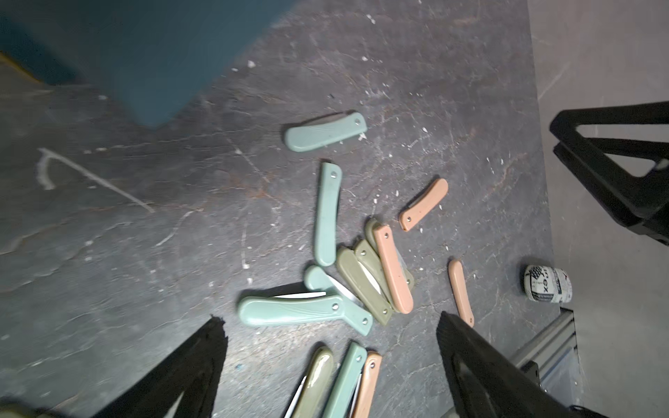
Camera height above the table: 22 cm
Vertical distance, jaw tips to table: 13 cm
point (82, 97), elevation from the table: 0 cm
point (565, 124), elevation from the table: 15 cm
